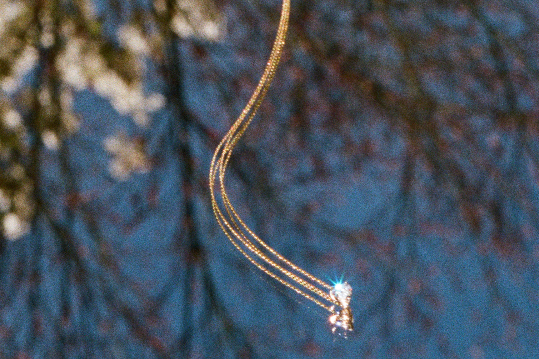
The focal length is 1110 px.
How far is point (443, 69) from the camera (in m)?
0.36
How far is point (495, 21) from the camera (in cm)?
36.9
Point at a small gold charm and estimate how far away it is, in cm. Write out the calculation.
Position in the image: (345, 312)
Opposite edges: (341, 283), (342, 334)
Size in the image = √((342 − 341)² + (334 − 283)²) = 51 px
True size ≈ 1.4 cm
Depth = focal length × true size ÷ size in the image = 1110 × 1.4 ÷ 51 = 30.5 cm
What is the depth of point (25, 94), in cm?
35.5
